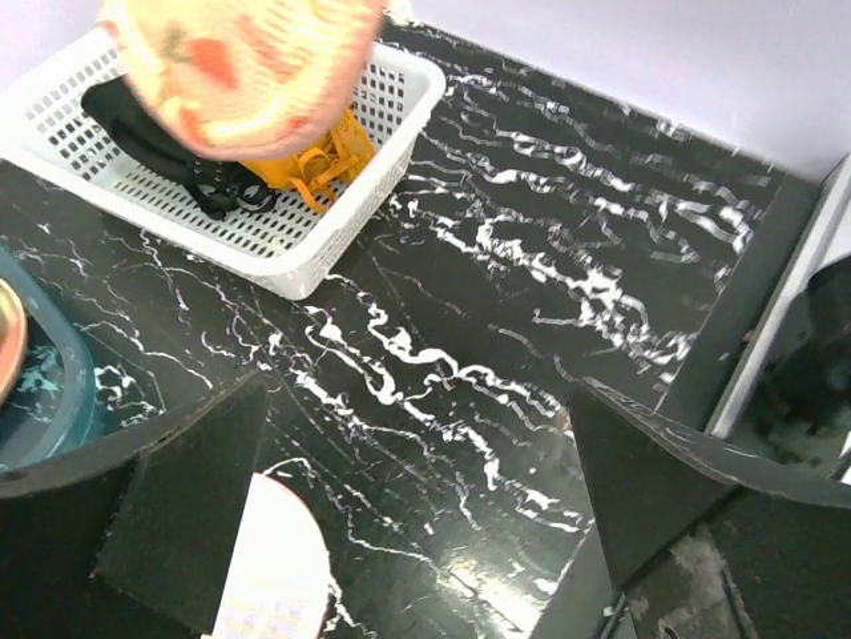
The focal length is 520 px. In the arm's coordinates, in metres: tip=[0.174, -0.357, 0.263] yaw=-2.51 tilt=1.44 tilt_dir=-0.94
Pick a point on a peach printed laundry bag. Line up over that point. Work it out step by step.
Peach printed laundry bag: at (246, 79)
Going straight down, the gripper lands at: (426, 546)
Offset right in the image ≈ -0.060 m
Offset up in the image ≈ 0.104 m
Image right, in the arm's axes = (cos(yaw), sin(yaw)) = (cos(-2.51), sin(-2.51)) = (-0.807, -0.590)
Image up, in the arm's axes = (-sin(yaw), cos(yaw)) = (0.590, -0.807)
Move = offset right × image right + offset up × image up = -0.060 × (-0.807, -0.590) + 0.104 × (0.590, -0.807) = (0.110, -0.049) m
Goal = tip + move = (0.174, -0.357) + (0.110, -0.049) = (0.284, -0.406) m
Length of the move = √(0.110² + (-0.049)²) = 0.120 m
Lined up before moving (within 0.02 m)? 0.120 ≥ 0.02, so no
